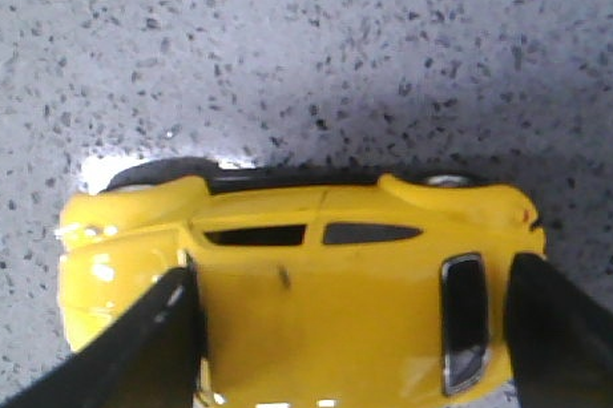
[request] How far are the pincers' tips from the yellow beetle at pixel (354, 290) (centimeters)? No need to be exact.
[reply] 1 centimeter
